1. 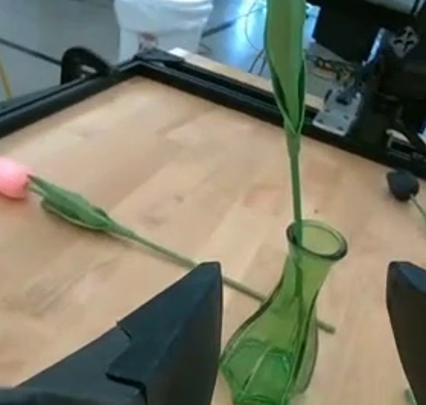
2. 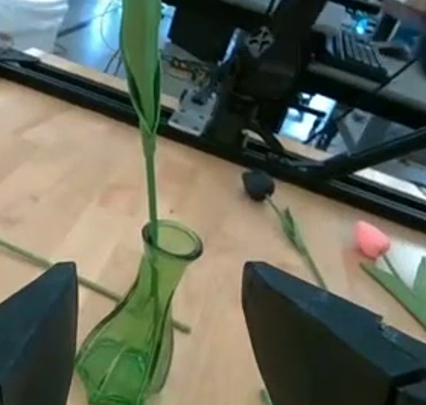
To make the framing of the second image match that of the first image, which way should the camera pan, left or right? Left
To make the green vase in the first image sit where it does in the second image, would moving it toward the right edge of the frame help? No
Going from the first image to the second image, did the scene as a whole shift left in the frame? Yes
